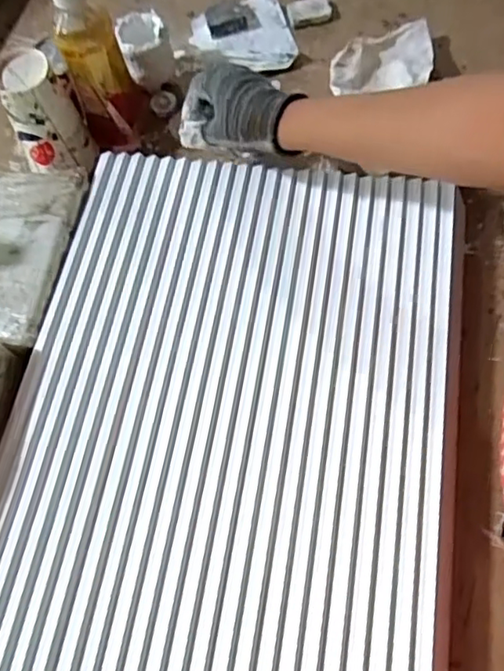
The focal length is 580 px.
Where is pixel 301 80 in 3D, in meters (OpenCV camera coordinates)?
(0.064, -0.325, 0.773)

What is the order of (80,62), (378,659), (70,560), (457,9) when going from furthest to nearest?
(457,9)
(80,62)
(70,560)
(378,659)

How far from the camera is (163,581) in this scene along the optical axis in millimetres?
572

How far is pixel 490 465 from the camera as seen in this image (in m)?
0.52

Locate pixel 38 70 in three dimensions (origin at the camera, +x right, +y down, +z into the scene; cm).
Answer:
(-22.0, -27.1, 63.0)

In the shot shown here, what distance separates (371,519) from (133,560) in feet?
0.81

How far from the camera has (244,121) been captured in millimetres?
557

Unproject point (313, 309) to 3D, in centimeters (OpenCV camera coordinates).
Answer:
(6.8, -2.7, 63.7)

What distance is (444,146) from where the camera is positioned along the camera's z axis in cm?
44.8

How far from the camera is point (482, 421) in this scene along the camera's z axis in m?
0.54

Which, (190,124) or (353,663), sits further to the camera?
(190,124)

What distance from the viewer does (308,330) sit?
637 mm

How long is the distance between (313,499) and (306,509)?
1.2cm

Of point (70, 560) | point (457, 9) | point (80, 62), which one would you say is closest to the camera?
point (70, 560)

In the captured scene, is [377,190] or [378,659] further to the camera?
[377,190]

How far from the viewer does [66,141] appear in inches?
26.93

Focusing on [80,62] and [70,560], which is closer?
[70,560]

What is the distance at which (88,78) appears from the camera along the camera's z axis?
651 mm

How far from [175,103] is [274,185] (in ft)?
0.67

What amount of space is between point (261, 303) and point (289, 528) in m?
0.25

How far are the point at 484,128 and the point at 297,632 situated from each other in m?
0.46

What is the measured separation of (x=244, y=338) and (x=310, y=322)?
0.08 metres

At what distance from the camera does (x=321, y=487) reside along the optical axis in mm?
608
